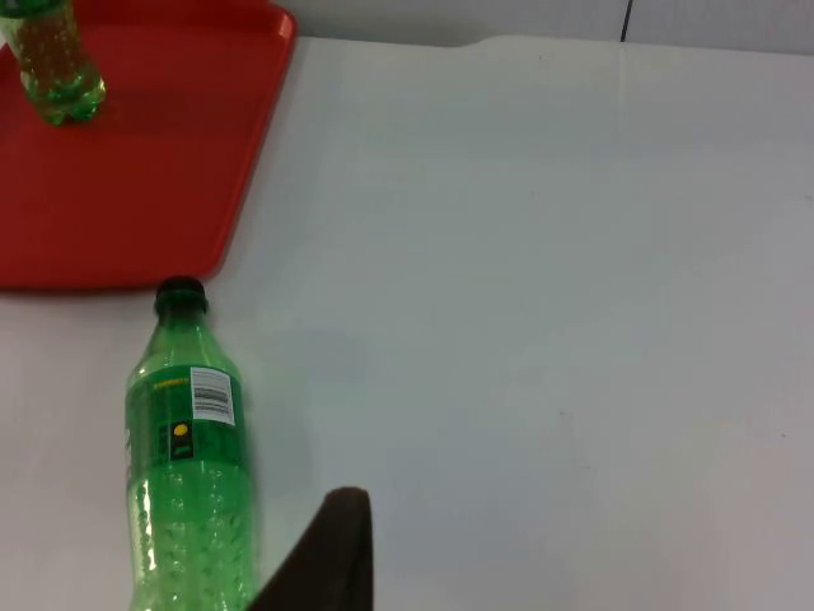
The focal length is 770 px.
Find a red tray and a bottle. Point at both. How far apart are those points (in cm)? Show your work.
Red tray: at (125, 197), depth ≈ 57.3 cm
Bottle: at (185, 435), depth ≈ 38.3 cm
Difference across the image ≈ 17.8 cm
Depth difference = 57.3 − 38.3 = 19.0 cm
Straight-line distance = √(difference across the image² + depth difference²) = √(17.8² + 19.0²) = 26.0 cm
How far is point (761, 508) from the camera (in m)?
0.416
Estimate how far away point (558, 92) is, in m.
0.656
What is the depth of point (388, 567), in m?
0.398
